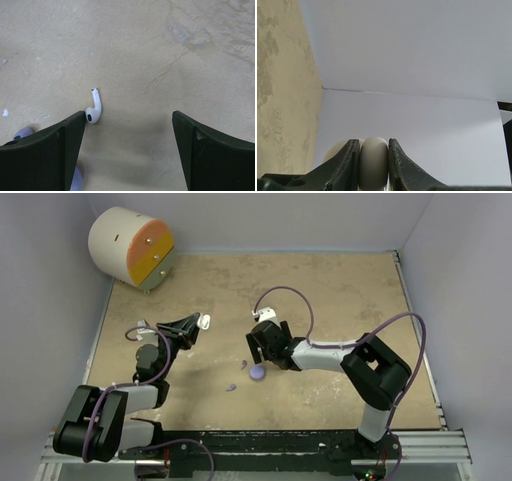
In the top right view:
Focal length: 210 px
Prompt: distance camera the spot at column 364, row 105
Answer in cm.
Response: Roughly 99.4 cm from the viewpoint.

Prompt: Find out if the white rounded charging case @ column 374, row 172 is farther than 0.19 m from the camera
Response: No.

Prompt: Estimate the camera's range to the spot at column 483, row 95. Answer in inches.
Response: Close to 41.3 in.

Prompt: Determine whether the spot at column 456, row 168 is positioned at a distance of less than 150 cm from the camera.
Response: Yes.

